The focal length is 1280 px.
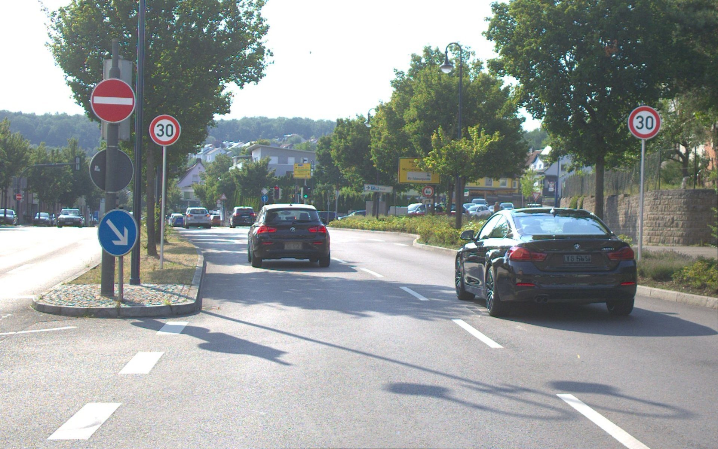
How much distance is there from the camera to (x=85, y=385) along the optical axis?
10.4 m

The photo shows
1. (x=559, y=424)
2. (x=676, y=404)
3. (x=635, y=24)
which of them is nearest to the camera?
(x=559, y=424)

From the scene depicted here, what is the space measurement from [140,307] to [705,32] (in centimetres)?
1444

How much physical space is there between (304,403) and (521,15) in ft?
62.2

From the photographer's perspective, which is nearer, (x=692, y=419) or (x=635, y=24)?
(x=692, y=419)

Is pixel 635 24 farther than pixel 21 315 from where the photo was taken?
Yes

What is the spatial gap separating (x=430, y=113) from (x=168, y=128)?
89.8 ft

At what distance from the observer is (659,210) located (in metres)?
39.0

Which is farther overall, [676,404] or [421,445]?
[676,404]

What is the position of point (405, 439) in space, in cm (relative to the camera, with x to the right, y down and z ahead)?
(31, 138, 812)

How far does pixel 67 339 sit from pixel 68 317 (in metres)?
2.27

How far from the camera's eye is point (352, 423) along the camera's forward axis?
8626 millimetres

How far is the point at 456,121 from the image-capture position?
50.8 metres

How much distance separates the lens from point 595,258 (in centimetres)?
1521

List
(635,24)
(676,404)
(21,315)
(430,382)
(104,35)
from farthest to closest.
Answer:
(104,35) → (635,24) → (21,315) → (430,382) → (676,404)

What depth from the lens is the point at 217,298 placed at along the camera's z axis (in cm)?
1901

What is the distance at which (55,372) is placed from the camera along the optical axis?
11.1 m

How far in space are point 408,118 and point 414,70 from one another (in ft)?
7.92

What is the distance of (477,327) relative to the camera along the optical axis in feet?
49.9

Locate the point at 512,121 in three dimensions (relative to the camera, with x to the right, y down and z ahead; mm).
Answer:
(6214, -3890, 51086)

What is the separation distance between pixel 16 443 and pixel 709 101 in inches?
886

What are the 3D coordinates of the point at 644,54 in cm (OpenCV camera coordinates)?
(567, -323, 2518)

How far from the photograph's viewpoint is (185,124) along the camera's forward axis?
25029 millimetres
